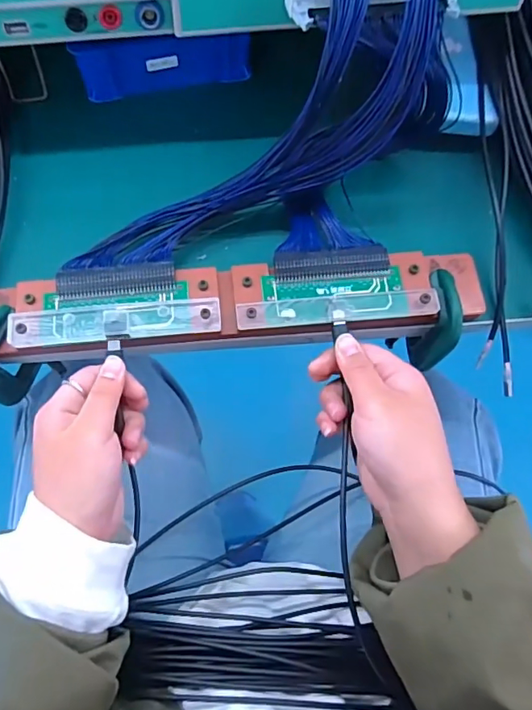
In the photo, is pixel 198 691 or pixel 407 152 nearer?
pixel 198 691

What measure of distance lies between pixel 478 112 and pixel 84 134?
0.315 m

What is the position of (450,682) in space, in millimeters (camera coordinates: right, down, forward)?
(94, 167, 268)

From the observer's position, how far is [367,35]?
303 millimetres

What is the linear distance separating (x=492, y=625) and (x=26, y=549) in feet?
0.831

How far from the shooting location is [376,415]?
0.983ft

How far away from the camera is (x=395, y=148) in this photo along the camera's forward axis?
0.407 meters

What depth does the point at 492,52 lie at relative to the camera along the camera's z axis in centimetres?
38.8

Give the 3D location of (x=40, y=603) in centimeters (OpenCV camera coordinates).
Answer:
(-12.3, 13.5, 27.2)

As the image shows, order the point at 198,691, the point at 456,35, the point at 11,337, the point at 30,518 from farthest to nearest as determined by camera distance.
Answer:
the point at 456,35
the point at 198,691
the point at 11,337
the point at 30,518

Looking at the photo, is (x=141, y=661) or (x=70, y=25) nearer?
(x=70, y=25)

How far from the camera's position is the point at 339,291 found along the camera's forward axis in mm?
354

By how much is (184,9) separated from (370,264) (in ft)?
0.673

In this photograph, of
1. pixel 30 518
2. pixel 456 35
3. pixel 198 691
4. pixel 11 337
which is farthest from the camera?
pixel 456 35

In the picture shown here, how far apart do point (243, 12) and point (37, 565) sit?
1.183ft

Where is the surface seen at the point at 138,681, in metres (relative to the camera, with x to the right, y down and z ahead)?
(-0.090, 0.228, 0.356)

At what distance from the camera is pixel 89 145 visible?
408 mm

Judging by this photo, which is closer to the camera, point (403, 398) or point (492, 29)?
point (403, 398)

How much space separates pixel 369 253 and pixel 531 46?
0.641ft

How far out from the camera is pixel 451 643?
0.874 feet

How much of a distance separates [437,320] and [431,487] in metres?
0.125

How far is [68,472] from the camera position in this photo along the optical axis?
0.931 feet

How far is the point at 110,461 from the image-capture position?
29.7 centimetres
